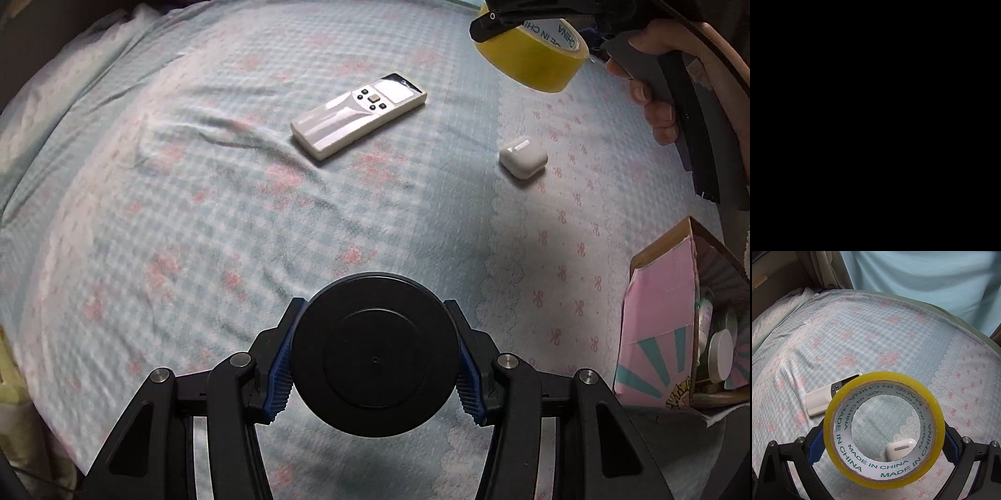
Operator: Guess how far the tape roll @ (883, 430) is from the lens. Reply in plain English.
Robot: 212 millimetres, roughly.
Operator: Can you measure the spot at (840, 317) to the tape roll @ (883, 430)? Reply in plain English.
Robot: roughly 422 millimetres
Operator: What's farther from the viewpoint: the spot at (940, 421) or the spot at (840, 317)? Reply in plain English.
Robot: I think the spot at (840, 317).
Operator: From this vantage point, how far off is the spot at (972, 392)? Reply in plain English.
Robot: 210 millimetres, roughly.
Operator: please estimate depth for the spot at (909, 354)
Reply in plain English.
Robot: Approximately 283 millimetres.
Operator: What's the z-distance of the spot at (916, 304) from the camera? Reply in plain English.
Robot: Somewhere near 389 millimetres.
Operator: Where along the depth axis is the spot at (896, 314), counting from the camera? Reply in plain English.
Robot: I'd estimate 368 millimetres.
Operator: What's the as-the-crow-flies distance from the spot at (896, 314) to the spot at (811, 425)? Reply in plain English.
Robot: roughly 425 millimetres
